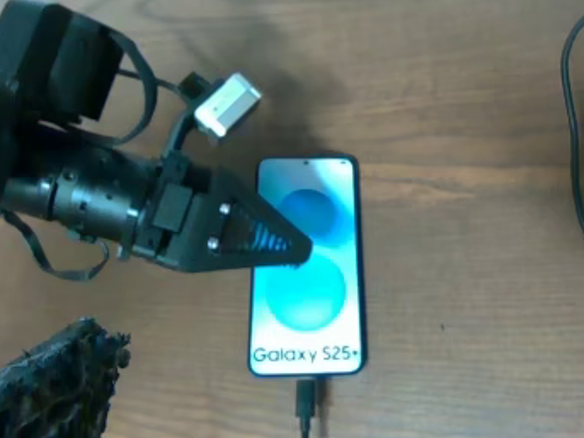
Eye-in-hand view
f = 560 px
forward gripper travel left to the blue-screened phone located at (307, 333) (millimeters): 216
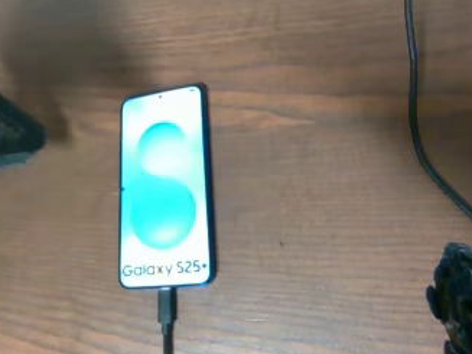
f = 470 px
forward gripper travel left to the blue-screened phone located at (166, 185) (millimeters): 241
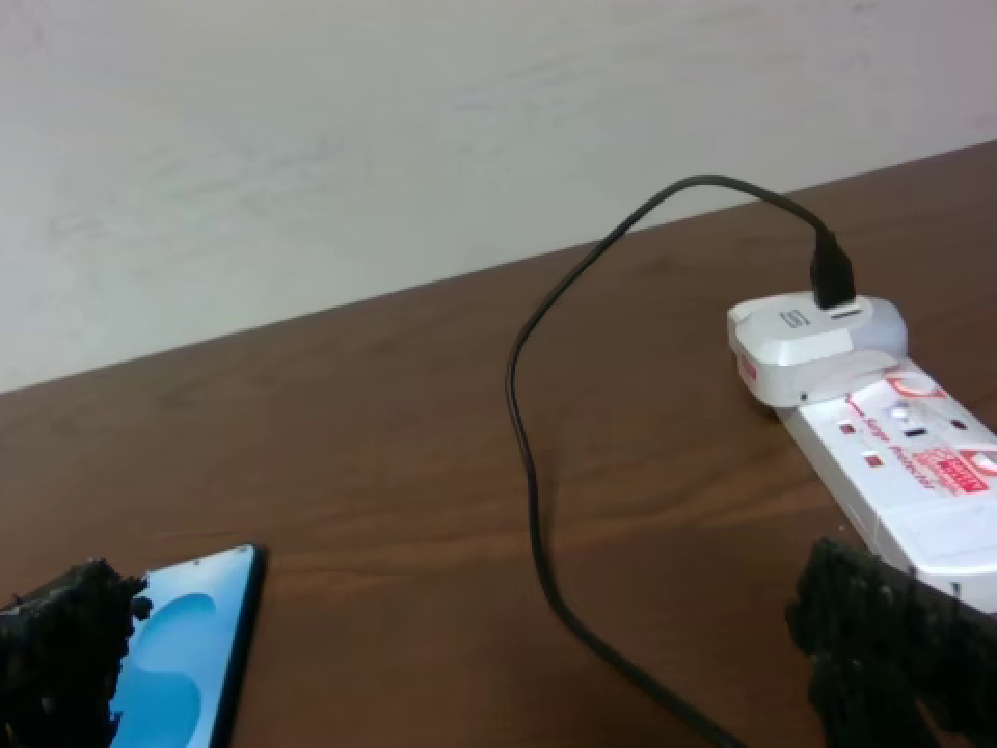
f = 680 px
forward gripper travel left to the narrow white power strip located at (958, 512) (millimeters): 132
